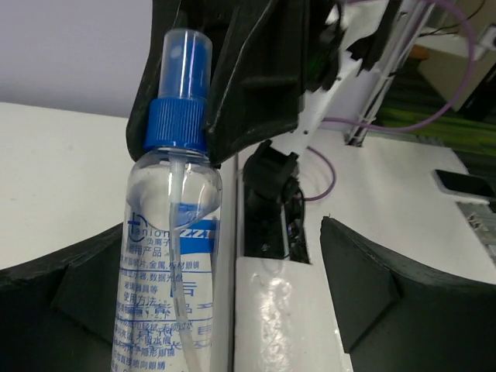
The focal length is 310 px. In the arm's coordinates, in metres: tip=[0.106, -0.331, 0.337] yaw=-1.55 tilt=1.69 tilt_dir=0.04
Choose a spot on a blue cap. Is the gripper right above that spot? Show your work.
Blue cap: pixel (178, 110)
Going straight down, the gripper lands at: (235, 222)
Error right in the image ≈ -0.025 m
Error up in the image ≈ -0.011 m (measured parallel to the ground, though from here the point appears above the landing spot)
Image right, in the arm's axes = (cos(yaw), sin(yaw)) = (cos(-1.55), sin(-1.55)) = (0.021, -1.000)
Image up, in the arm's axes = (-sin(yaw), cos(yaw)) = (1.000, 0.021)
Move = error right × image right + error up × image up = -0.025 × (0.021, -1.000) + (-0.011) × (1.000, 0.021) = (-0.012, 0.025) m
New position = tip + move = (0.106, -0.331) + (-0.012, 0.025) = (0.094, -0.306) m
Length of the move = √((-0.012)² + 0.025²) = 0.028 m
Lined up (within 0.02 m)? 0.028 ≥ 0.02, so no
